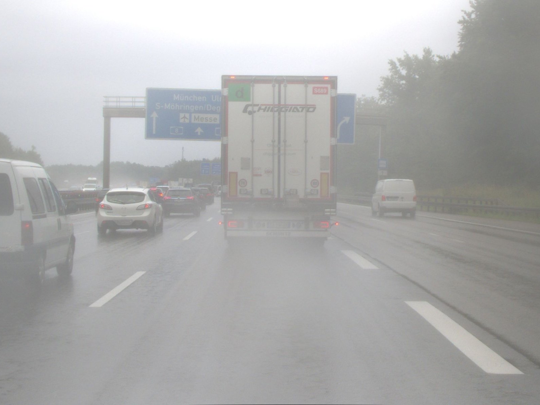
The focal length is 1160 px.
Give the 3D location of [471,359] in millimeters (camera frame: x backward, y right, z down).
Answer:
(-10223, 1787, 1382)

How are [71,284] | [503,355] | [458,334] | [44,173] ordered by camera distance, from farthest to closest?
[44,173], [71,284], [458,334], [503,355]

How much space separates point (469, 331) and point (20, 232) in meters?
6.47

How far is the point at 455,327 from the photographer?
1257cm

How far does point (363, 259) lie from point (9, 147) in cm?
1004

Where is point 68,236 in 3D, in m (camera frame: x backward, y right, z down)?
(-17.89, -3.11, 0.51)

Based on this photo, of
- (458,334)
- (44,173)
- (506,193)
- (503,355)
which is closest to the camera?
(503,355)

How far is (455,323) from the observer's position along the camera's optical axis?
1285 centimetres

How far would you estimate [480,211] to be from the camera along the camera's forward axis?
7302 cm

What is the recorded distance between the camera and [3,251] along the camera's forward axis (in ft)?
50.9

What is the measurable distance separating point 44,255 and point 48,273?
26 centimetres

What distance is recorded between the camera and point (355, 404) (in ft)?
83.3

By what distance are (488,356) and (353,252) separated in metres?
15.6

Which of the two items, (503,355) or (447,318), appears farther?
(447,318)

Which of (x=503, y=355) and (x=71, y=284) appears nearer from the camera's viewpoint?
(x=503, y=355)

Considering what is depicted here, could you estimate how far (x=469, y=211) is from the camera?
7606 cm

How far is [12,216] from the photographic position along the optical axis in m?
15.5

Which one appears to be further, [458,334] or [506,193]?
[506,193]

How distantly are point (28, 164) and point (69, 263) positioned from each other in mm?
2857

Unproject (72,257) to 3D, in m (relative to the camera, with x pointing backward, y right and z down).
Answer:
(-15.70, -2.68, 0.74)

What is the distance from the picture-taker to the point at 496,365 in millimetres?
9956

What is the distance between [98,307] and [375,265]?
29.2ft

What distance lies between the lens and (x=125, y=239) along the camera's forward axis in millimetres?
34950
